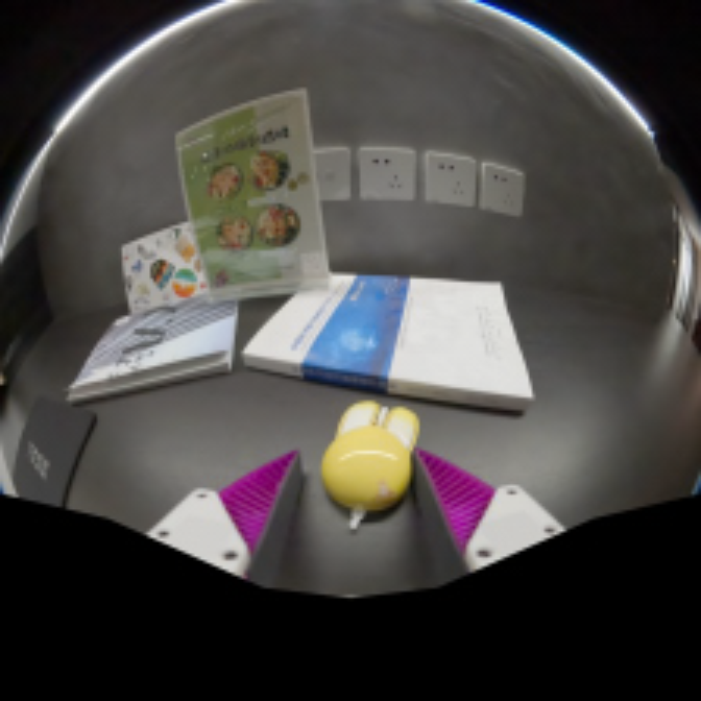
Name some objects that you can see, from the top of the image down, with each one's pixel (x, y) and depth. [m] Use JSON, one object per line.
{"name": "white wall socket", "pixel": [333, 167], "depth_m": 0.358}
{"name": "white wall socket", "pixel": [386, 173], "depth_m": 0.361}
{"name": "white wall socket", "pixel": [449, 179], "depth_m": 0.357}
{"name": "green food menu", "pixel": [248, 179], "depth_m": 0.307}
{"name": "white wall socket", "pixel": [502, 189], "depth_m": 0.352}
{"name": "white illustrated card", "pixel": [164, 267], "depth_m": 0.413}
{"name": "white and blue book", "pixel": [436, 339], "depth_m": 0.282}
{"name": "gray striped book", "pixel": [192, 339], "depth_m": 0.321}
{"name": "yellow computer mouse", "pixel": [367, 464], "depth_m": 0.142}

